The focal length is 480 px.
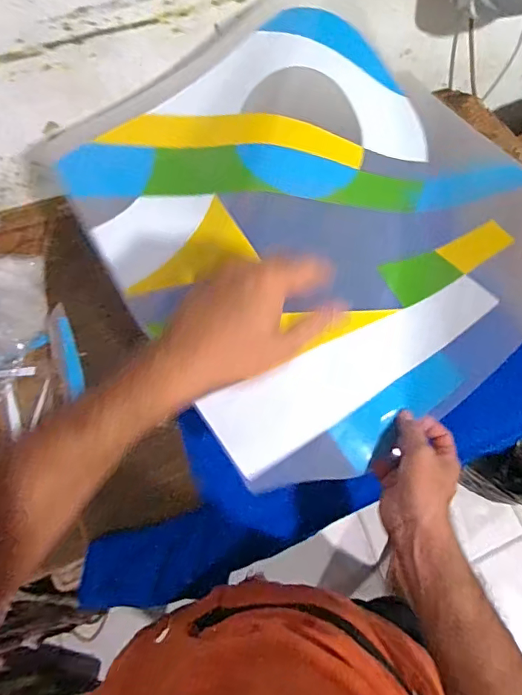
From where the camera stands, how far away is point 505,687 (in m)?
0.366

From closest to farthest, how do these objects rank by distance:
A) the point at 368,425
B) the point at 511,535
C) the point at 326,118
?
the point at 368,425 → the point at 326,118 → the point at 511,535

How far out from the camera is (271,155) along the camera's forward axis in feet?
1.825

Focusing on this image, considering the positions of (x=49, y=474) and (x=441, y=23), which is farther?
(x=441, y=23)

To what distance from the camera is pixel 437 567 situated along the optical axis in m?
0.421

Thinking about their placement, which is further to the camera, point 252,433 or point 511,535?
point 511,535

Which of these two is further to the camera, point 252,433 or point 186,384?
point 252,433

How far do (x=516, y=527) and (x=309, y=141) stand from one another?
47.98 inches

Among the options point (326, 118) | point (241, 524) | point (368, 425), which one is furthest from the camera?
point (241, 524)

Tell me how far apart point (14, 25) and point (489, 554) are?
58.98 inches

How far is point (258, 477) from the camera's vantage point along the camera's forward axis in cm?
51.2

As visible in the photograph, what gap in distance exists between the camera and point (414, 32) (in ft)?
2.505

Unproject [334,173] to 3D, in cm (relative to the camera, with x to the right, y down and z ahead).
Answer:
(9.4, -21.9, 56.6)

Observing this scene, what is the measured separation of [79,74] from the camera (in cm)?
71.1

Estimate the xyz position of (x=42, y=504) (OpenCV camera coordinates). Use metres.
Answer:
(-0.122, 0.088, 0.324)

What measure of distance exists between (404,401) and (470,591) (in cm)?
18.9

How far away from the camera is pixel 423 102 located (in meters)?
0.566

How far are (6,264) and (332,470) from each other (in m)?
0.664

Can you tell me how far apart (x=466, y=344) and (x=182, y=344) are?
33.1 centimetres

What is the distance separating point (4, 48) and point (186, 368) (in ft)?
2.013

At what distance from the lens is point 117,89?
2.452ft

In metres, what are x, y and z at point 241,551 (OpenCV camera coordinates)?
(-0.014, 0.247, 0.649)

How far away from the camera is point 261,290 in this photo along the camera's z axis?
326 millimetres
